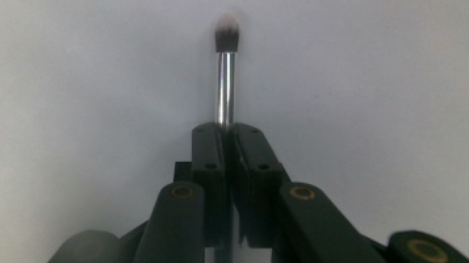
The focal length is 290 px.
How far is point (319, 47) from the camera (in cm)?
9.7
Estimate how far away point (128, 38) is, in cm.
9.9
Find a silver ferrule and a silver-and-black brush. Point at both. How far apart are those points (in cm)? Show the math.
Silver ferrule: at (225, 80), depth ≈ 9.8 cm
Silver-and-black brush: at (227, 32), depth ≈ 9.4 cm
Gap across the image ≈ 1.5 cm
Depth gap = 9.8 - 9.4 = 0.4 cm
Total distance = √(gap across the image² + depth gap²) = √(1.5² + 0.4²) = 1.6 cm
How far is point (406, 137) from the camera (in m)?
0.10
